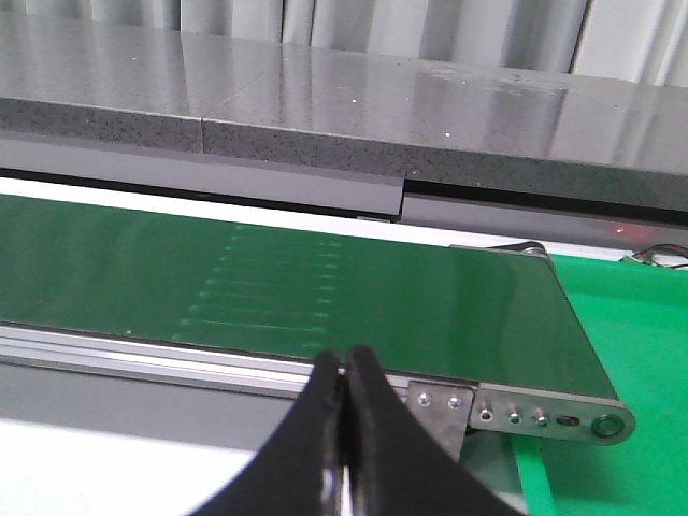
Q: How far apart are the jaw tips and the green tray at (634, 343)? Answer in a sentence.
A: The gap from the gripper tips to the green tray at (634, 343) is around 15.7 in.
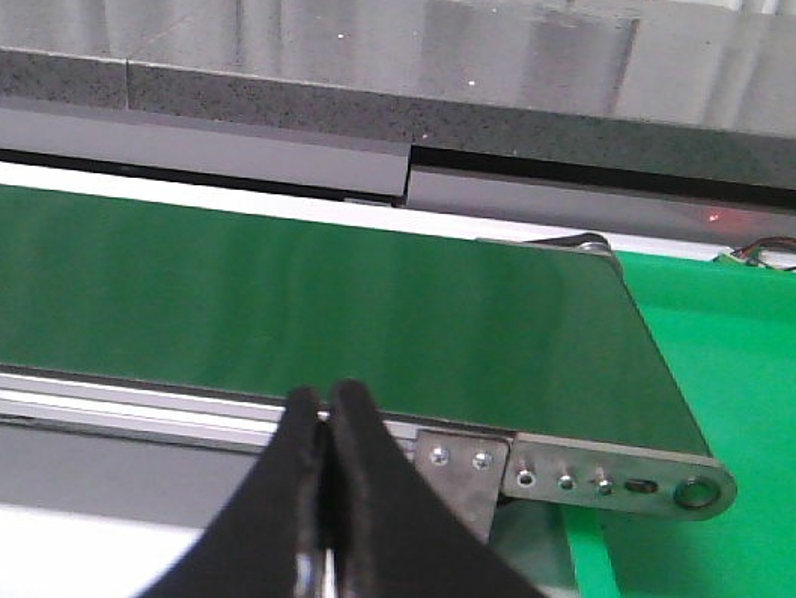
Q: How far apart are the jaw tips and the bracket at (598, 475)? Answer in a sentence.
A: The gap from the gripper tips to the bracket at (598, 475) is around 7.5 in.
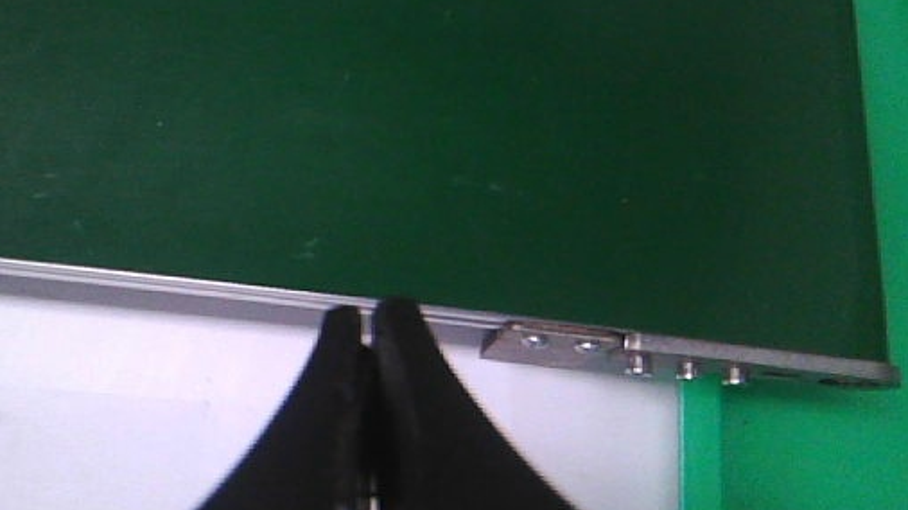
Q: How far apart are the jaw tips and the green bin at (803, 478)? Answer in a sentence.
A: The gap from the gripper tips to the green bin at (803, 478) is around 10.2 in.
